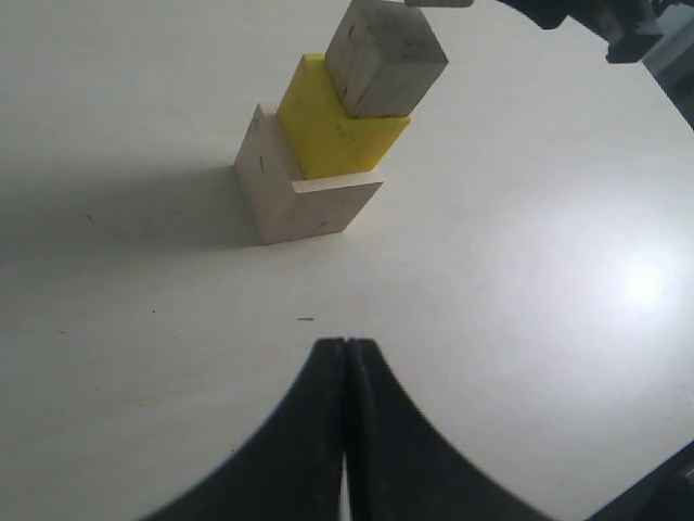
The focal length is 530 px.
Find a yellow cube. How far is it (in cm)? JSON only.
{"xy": [333, 143], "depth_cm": 35.1}
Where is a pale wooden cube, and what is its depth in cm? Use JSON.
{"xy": [293, 206], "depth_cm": 38.7}
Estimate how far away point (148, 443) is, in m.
0.33
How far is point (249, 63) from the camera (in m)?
0.53
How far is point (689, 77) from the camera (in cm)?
173.6
